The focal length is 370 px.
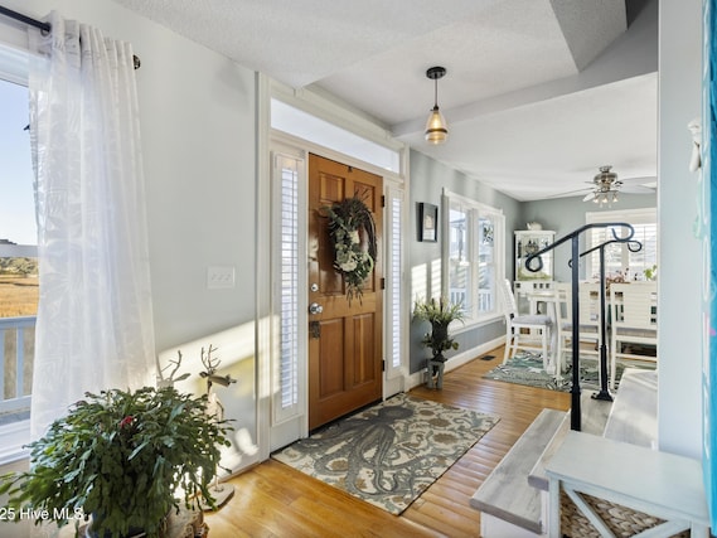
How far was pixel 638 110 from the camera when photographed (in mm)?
2902

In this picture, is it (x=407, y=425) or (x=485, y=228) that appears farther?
(x=485, y=228)

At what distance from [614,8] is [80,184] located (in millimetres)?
2849

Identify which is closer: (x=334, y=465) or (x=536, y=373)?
(x=334, y=465)

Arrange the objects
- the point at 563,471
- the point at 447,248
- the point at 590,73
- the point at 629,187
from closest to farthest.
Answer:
the point at 563,471
the point at 590,73
the point at 447,248
the point at 629,187

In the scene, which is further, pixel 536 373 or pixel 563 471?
pixel 536 373

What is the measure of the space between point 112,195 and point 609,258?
6952mm

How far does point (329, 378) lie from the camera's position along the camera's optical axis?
116 inches

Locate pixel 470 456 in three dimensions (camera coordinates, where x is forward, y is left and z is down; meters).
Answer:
(2.41, -0.74, 1.23)

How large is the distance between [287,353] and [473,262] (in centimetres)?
329

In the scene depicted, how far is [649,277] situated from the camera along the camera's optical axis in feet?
15.9

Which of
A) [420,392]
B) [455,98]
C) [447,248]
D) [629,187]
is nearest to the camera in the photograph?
[455,98]

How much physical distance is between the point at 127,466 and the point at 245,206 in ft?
5.03

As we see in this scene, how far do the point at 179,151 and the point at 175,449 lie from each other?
1507 mm

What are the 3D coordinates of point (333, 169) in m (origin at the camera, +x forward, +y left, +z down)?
(2.95, 0.20, -0.79)

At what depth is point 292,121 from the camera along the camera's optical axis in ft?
8.89

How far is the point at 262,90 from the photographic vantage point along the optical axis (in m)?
2.43

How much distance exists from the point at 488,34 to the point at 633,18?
104cm

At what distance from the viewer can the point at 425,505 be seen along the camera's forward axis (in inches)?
75.3

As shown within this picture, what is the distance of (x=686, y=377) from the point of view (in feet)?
4.22

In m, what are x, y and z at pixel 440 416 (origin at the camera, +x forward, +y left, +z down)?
(3.04, -0.68, 1.22)

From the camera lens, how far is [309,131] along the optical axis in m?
2.82

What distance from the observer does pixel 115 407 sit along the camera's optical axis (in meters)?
1.35
